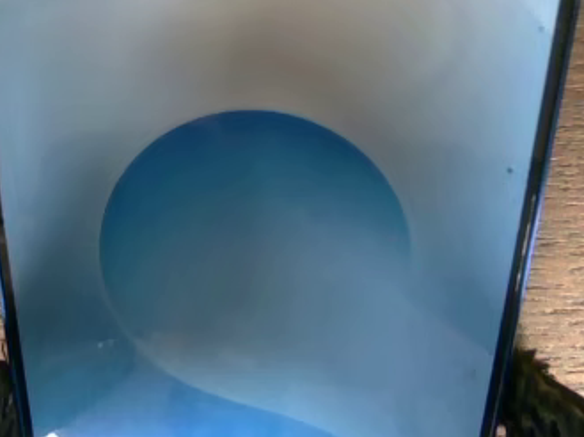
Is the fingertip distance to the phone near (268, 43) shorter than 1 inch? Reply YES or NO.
NO
